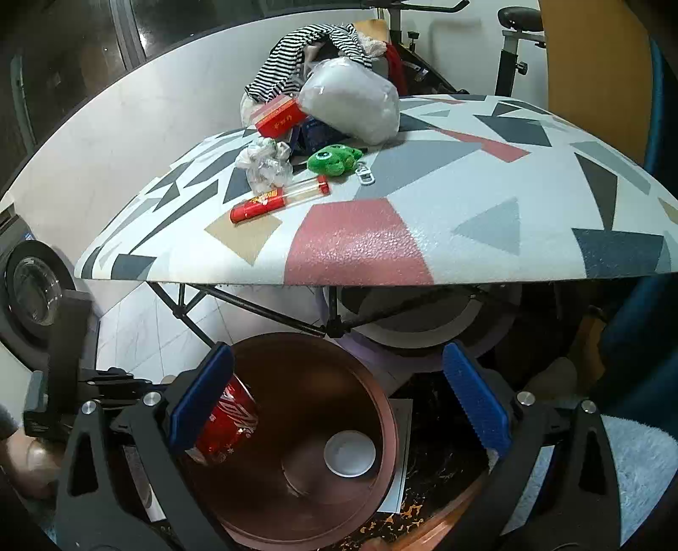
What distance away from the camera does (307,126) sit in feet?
0.850

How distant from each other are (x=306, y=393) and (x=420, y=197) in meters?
0.362

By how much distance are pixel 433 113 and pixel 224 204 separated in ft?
1.102

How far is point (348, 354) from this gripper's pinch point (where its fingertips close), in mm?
149

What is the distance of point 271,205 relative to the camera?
196 millimetres

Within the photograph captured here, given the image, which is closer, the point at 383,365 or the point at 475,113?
the point at 475,113

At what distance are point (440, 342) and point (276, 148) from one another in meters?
0.365

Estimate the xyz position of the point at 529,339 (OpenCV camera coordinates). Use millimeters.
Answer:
(392, 139, 420)

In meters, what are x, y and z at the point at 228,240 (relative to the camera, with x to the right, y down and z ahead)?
(-0.086, -0.024, 0.189)

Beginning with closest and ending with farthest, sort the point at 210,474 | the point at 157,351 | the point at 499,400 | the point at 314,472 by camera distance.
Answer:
the point at 499,400 → the point at 210,474 → the point at 314,472 → the point at 157,351

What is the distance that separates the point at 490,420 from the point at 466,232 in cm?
10.3

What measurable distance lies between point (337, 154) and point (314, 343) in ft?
0.658

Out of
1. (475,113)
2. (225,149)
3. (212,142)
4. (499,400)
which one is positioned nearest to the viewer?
(499,400)

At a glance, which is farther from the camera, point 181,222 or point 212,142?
point 212,142

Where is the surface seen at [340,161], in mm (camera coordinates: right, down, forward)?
(1, -93, 206)

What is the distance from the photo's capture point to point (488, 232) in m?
0.130

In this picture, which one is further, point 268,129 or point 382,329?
point 382,329

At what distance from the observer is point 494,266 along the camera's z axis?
0.120m

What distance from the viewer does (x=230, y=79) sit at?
0.913 meters

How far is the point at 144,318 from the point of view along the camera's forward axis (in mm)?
930

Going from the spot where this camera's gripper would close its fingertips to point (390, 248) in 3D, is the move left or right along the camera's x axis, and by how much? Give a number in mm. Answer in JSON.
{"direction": "right", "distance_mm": 28}

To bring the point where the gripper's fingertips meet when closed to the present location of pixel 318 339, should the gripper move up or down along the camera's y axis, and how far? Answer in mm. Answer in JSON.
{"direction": "down", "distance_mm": 40}

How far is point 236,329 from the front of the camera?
777 millimetres

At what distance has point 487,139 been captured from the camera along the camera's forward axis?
22.5cm

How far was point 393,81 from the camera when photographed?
799 millimetres

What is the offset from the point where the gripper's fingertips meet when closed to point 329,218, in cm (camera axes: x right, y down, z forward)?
(-0.8, -7.3, 4.4)

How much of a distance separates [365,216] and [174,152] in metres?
1.243
